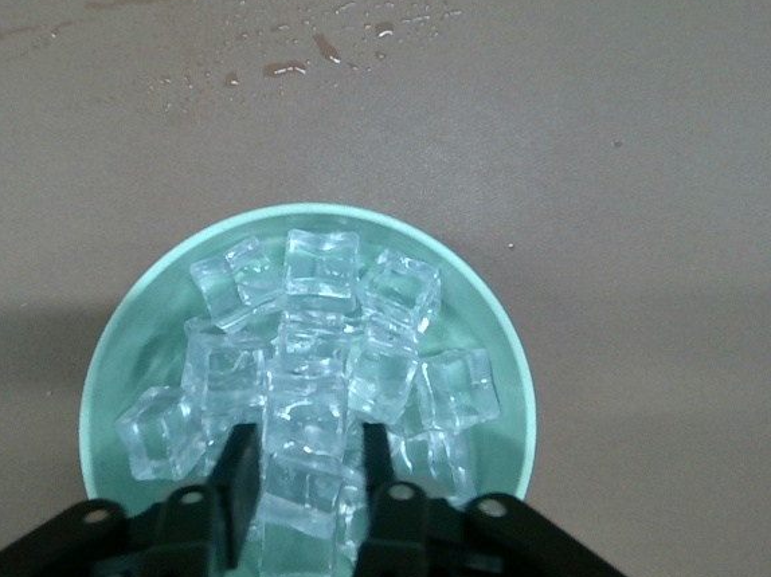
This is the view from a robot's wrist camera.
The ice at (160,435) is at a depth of 16 centimetres.
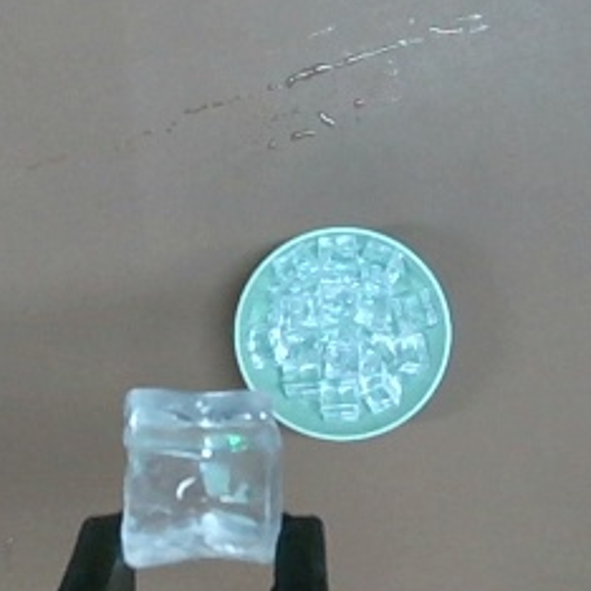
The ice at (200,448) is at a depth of 17 centimetres.
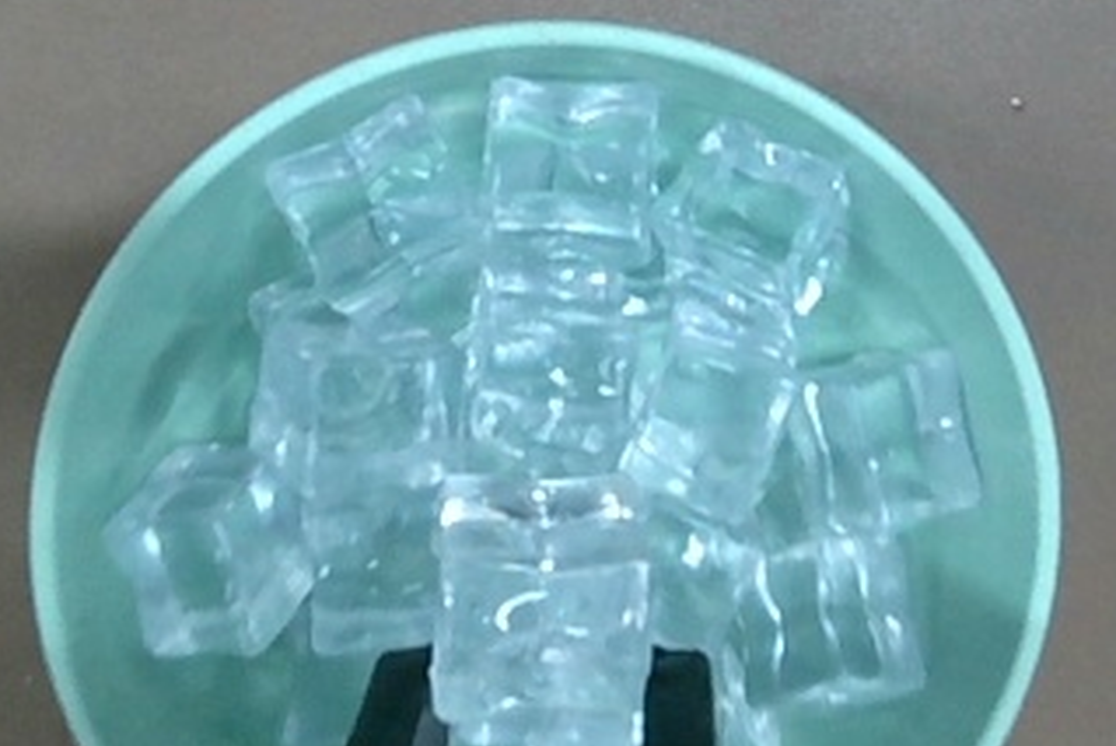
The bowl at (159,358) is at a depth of 18 centimetres.
